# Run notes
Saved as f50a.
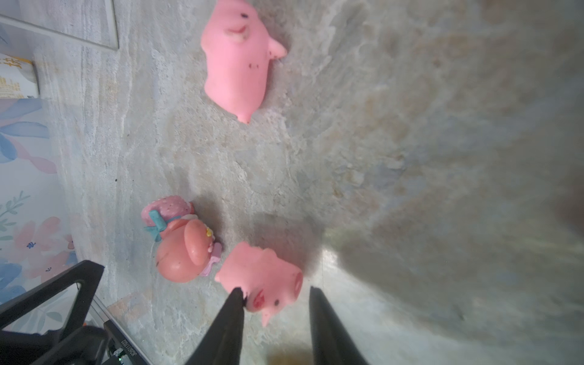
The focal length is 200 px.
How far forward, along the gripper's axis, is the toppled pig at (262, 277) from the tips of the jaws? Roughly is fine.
0.01 m.
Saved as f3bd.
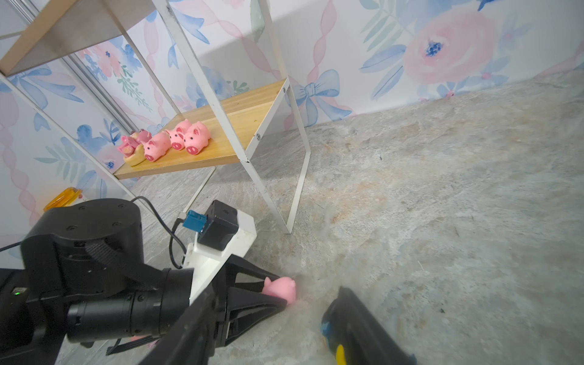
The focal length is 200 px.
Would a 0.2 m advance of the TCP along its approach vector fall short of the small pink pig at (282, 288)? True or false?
False.
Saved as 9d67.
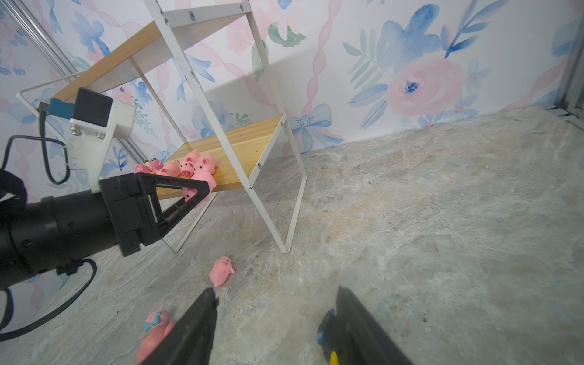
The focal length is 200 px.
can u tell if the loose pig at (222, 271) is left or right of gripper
Left.
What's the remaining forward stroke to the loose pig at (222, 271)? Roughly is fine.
0.19 m.
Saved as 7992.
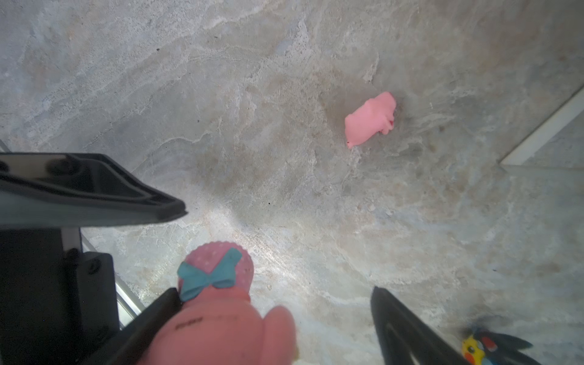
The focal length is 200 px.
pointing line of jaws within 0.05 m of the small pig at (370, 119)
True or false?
False.
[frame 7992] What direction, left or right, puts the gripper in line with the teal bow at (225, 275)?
Left.
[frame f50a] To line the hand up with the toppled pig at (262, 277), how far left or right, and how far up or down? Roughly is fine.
0.01 m left / 0.00 m up.
